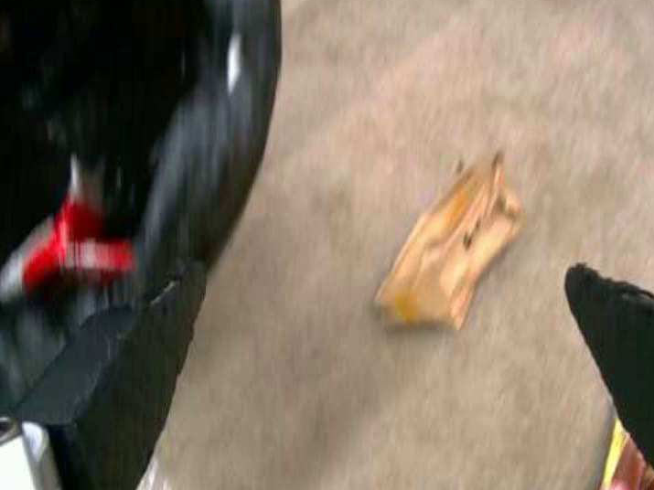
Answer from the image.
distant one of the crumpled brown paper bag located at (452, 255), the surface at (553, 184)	surface at (553, 184)
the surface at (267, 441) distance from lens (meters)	0.421
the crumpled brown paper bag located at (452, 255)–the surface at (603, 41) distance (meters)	0.422
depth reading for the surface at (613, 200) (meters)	0.521
